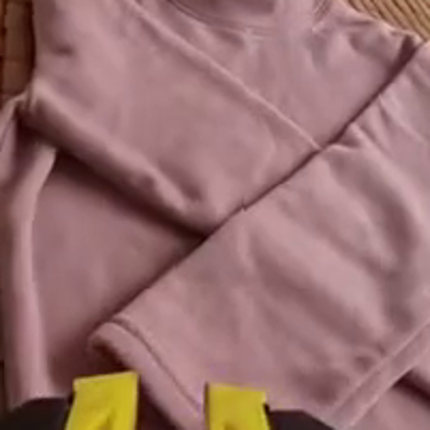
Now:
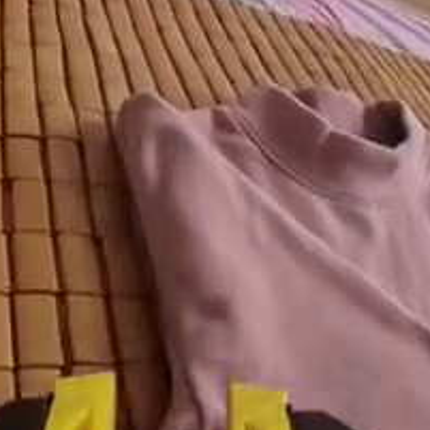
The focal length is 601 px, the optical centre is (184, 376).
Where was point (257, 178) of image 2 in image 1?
[143, 3]
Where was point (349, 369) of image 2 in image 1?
[186, 118]
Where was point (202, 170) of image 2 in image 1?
out of view
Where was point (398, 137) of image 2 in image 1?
out of view
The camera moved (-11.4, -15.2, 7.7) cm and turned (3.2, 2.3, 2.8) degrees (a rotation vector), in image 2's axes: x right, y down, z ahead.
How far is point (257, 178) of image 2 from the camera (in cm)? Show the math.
Match in image 1: (143, 3)
Lens distortion: too large to triangulate
Depth ≈ 38.0 cm
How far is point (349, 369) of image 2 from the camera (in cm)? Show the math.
Match in image 1: (186, 118)
Lens distortion: too large to triangulate
Depth ≈ 31.7 cm
